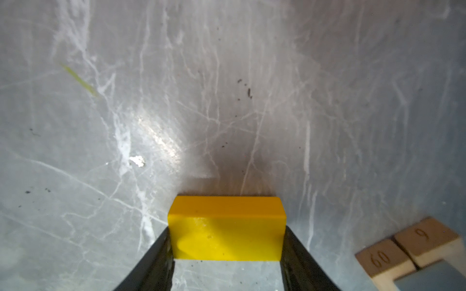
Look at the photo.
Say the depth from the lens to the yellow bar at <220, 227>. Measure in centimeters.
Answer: 8.3 cm
